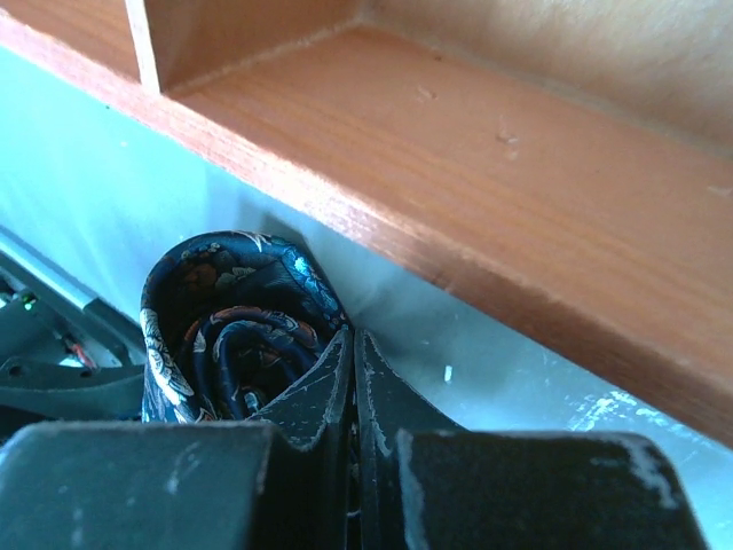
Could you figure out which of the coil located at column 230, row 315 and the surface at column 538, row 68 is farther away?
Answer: the coil located at column 230, row 315
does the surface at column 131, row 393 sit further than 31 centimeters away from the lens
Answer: no
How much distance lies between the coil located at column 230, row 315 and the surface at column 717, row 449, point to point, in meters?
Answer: 0.129 meters
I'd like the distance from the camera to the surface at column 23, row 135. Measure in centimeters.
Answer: 21.3 centimeters
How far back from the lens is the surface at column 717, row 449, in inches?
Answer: 3.9 inches
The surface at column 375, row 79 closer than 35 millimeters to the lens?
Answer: no
